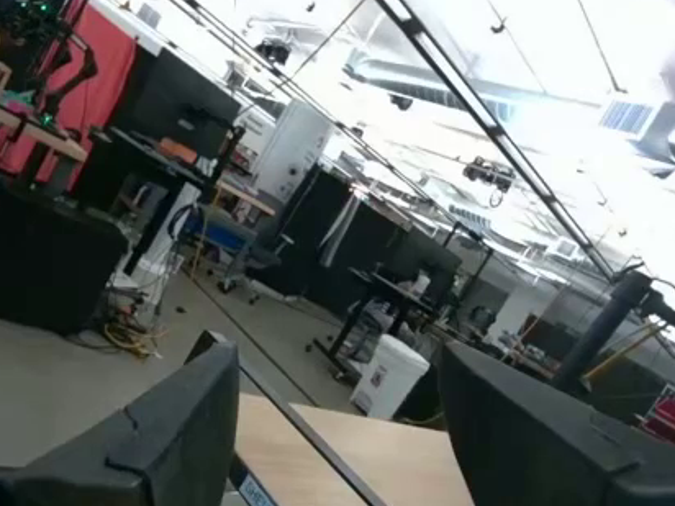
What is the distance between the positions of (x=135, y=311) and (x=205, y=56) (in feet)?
8.178

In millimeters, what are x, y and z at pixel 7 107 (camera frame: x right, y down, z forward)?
(-1508, -668, 2313)

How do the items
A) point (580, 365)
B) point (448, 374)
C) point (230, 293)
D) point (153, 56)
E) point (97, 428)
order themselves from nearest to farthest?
point (97, 428), point (448, 374), point (580, 365), point (153, 56), point (230, 293)

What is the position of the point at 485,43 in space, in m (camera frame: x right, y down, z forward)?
(1.126, -1.609, 4.232)

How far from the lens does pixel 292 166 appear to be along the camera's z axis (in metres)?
5.093

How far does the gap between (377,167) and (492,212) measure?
1.166 meters

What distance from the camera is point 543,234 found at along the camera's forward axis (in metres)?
5.002

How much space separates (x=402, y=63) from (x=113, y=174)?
3.080m

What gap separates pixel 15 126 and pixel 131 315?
4.484 feet

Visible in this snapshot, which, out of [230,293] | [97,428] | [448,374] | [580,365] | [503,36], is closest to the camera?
[97,428]

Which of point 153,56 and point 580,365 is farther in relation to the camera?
point 153,56

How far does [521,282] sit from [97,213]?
145.69 inches

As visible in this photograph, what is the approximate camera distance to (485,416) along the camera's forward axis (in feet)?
0.288

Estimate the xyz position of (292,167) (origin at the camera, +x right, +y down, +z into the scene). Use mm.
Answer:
(-442, -812, 5100)

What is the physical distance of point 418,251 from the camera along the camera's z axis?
4.827 m

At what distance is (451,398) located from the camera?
0.101 metres

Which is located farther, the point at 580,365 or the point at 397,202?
the point at 397,202

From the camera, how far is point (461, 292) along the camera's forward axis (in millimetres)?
5059

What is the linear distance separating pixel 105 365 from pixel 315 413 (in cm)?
246.0

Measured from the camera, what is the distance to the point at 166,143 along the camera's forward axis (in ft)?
10.100

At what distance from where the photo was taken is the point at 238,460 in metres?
0.252

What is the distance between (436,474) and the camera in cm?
39.8

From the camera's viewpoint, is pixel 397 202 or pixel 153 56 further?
pixel 397 202
